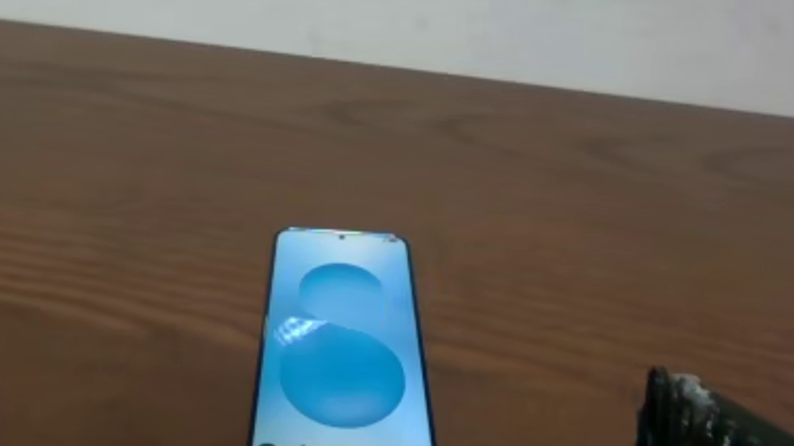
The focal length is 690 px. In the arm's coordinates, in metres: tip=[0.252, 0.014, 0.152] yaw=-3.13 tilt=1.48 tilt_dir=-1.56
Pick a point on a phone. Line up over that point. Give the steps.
Phone: at (342, 430)
Spot straight below the gripper: below the image
Offset right in the image: about 0.023 m
Offset up in the image: about 0.121 m
Image right, in the arm's axes = (cos(yaw), sin(yaw)) = (cos(-3.13), sin(-3.13)) = (-1.000, -0.012)
Image up, in the arm's axes = (-sin(yaw), cos(yaw)) = (0.012, -1.000)
Move = offset right * image right + offset up * image up = 0.023 * (-1.000, -0.012) + 0.121 * (0.012, -1.000) = (-0.022, -0.121) m
Target = tip + move = (0.252, 0.014) + (-0.022, -0.121) = (0.230, -0.107) m
Length of the move = sqrt((-0.022)^2 + (-0.121)^2) = 0.123 m
Lined up to begin with (within 0.02 m)? 0.123 >= 0.02, so no
